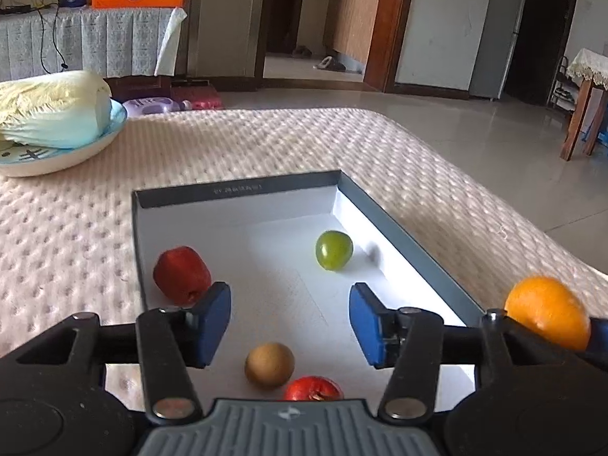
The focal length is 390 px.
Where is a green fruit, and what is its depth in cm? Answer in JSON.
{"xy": [333, 248], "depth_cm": 26.6}
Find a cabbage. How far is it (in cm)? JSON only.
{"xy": [65, 108], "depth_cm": 34.0}
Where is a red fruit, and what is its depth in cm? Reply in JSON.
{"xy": [182, 274], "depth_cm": 22.0}
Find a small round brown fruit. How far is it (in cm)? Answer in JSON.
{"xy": [269, 364], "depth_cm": 17.8}
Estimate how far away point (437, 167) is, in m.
0.47
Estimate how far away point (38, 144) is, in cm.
35.8
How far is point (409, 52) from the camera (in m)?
2.52
